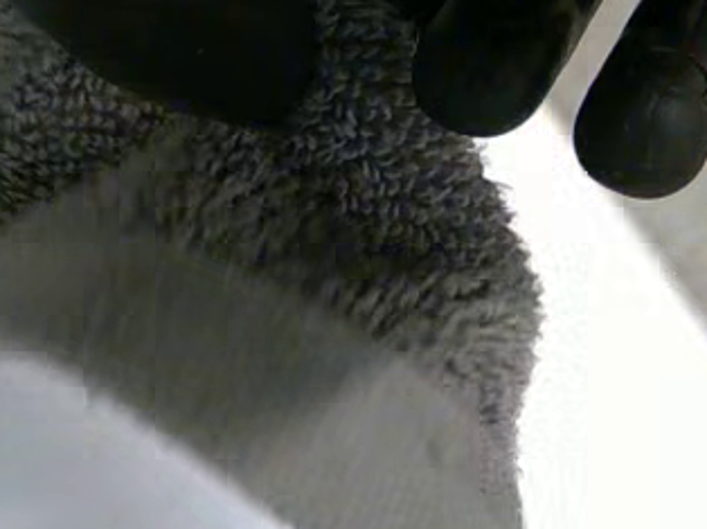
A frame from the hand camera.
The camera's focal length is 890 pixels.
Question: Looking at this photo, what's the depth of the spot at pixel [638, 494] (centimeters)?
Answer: 48.5 cm

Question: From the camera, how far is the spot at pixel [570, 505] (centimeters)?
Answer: 44.4 cm

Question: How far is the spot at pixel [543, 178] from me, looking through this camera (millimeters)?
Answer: 618 mm

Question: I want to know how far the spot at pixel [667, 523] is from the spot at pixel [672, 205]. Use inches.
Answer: 10.2 in

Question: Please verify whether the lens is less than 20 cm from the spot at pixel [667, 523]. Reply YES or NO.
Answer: NO

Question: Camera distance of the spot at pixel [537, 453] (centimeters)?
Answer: 44.9 cm

